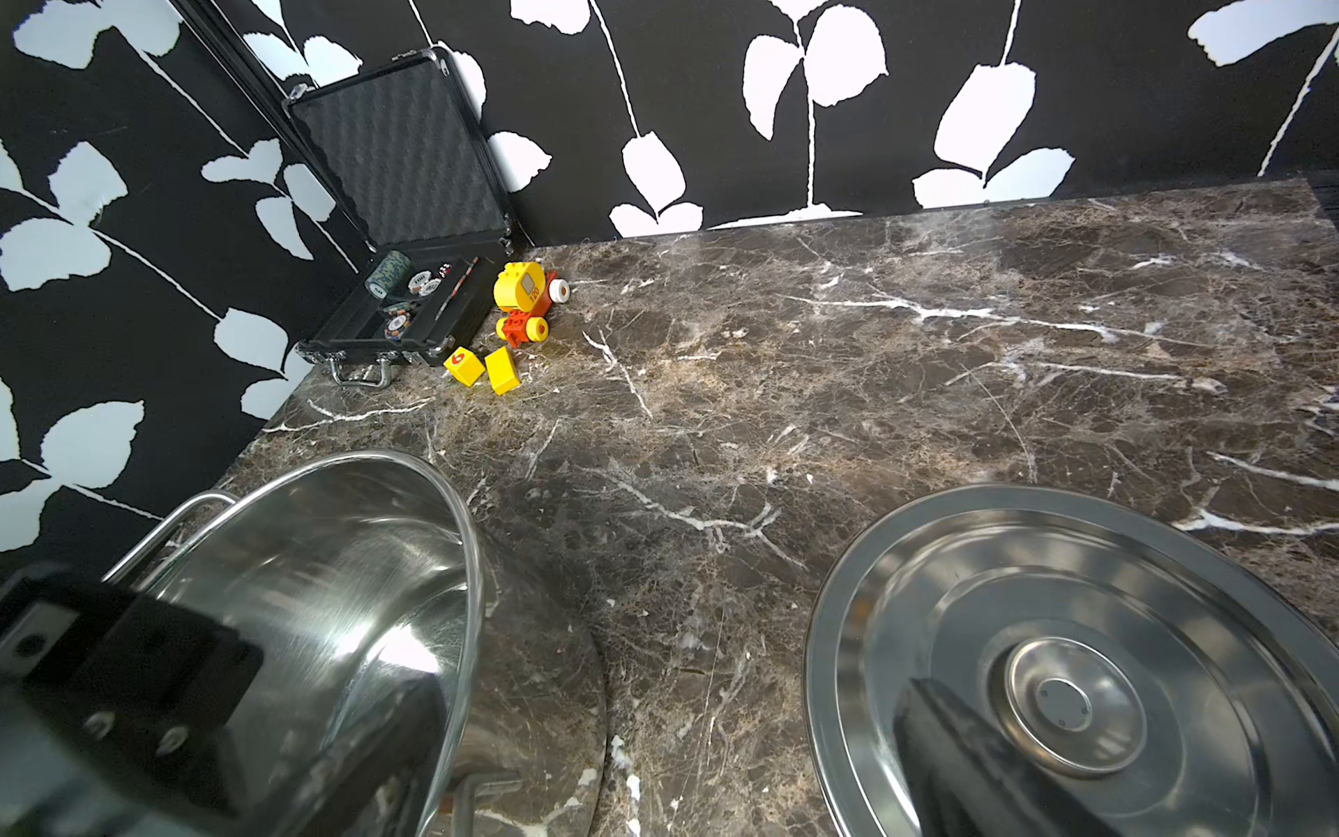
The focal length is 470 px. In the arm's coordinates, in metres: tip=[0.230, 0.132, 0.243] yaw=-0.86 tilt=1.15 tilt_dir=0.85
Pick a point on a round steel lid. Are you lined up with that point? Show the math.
Round steel lid: pixel (1146, 669)
Going straight down, the gripper lands at: (783, 782)
Gap right in the picture ≈ 0.190 m
Gap up in the picture ≈ 0.041 m
Picture right, in the arm's axes = (cos(yaw), sin(yaw)) = (cos(-0.86), sin(-0.86)) = (0.652, -0.758)
Picture up, in the arm's axes = (-sin(yaw), cos(yaw)) = (0.758, 0.652)
Move = gap right × picture right + gap up × picture up = 0.190 × (0.652, -0.758) + 0.041 × (0.758, 0.652) = (0.155, -0.117) m
Goal = tip + move = (0.230, 0.132) + (0.155, -0.117) = (0.385, 0.015) m
Distance to move = √(0.155² + (-0.117)²) = 0.194 m
Lined up (within 0.02 m)? 0.194 ≥ 0.02, so no
